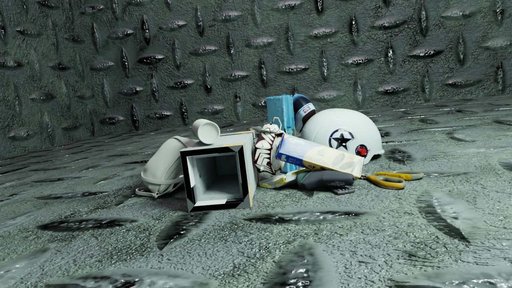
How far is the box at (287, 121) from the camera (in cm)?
110.8
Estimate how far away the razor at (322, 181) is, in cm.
86.4
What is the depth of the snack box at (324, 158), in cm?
89.5
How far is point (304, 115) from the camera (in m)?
1.212
